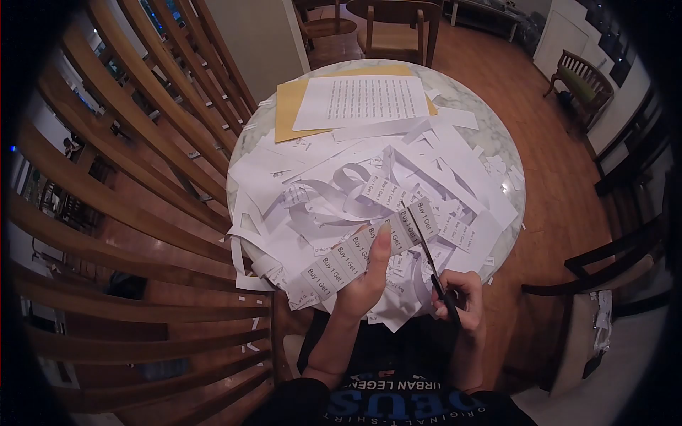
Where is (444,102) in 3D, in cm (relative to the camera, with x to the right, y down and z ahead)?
(24.8, -28.8, 44.4)

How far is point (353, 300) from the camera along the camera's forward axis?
21.6cm

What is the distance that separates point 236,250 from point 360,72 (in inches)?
21.43

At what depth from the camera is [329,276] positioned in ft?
0.67

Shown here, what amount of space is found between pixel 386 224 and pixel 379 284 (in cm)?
6.0

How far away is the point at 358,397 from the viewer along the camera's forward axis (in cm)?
24.1

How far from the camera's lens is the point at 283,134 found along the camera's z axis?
0.45 m

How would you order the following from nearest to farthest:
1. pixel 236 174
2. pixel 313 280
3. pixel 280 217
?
pixel 313 280 < pixel 280 217 < pixel 236 174

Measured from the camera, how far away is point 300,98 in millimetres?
494

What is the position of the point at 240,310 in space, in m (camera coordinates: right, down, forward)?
(-0.361, 0.317, 0.658)

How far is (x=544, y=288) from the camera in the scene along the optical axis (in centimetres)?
80.3

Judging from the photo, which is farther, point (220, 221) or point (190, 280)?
point (220, 221)

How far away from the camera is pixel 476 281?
0.736 feet

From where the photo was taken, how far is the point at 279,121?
47.1 centimetres

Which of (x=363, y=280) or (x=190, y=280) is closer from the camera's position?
(x=363, y=280)

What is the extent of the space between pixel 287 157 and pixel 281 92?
0.804ft

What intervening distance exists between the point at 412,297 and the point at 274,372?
0.89 m

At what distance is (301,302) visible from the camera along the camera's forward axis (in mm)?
335

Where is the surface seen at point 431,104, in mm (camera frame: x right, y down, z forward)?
(205, -272, 440)

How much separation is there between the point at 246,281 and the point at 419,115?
20.02 inches

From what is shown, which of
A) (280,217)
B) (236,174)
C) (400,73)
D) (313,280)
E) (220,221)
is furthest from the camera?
(220,221)

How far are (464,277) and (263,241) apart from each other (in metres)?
0.32

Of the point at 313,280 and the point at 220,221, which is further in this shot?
the point at 220,221
